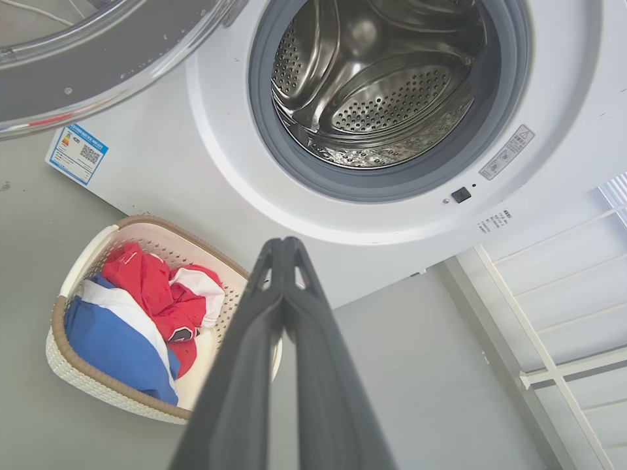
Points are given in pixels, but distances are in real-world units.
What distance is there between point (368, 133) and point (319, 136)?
12.7 centimetres

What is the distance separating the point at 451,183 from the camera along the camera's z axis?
0.496 metres

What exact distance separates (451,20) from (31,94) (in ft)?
2.362

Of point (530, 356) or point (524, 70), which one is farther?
point (530, 356)

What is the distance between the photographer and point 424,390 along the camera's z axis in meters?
1.101

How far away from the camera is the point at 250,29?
37.1 cm

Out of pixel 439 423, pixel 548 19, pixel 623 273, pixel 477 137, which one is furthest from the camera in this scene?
pixel 623 273

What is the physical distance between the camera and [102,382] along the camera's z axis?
0.330 m

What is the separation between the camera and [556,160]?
0.432 meters

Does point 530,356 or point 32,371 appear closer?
point 32,371

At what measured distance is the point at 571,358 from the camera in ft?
6.120

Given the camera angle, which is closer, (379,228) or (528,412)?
(379,228)

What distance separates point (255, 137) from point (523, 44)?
0.349 m

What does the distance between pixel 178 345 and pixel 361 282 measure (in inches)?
13.76

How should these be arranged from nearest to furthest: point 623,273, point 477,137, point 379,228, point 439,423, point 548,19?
point 548,19
point 477,137
point 379,228
point 439,423
point 623,273

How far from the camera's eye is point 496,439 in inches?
52.31

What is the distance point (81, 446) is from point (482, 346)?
6.022 feet

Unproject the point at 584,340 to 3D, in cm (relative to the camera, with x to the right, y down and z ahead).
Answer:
(151.2, 59.1, 181.8)

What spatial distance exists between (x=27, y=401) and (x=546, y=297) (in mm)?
2299

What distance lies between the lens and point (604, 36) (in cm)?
33.3

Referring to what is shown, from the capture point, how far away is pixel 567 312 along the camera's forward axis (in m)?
1.853

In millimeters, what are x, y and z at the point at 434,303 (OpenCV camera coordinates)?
(572, 325, 1553)

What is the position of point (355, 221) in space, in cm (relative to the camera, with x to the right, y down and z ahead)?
(7.2, -2.3, 55.8)
